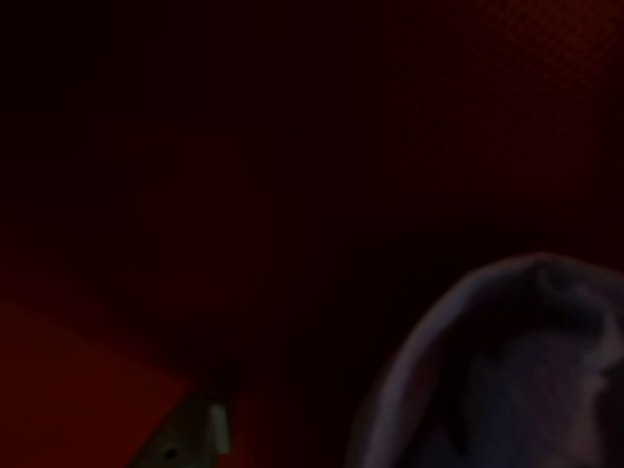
Length of the straight line joining point (208, 224) and point (34, 241)? [cm]
Answer:
4.9 centimeters
Estimate how far point (349, 176) lies from point (441, 158) in the physical scene. [cm]
Answer:
2.1 centimeters
Depth estimate for point (223, 221), please. [cm]
Answer:
11.2 centimeters
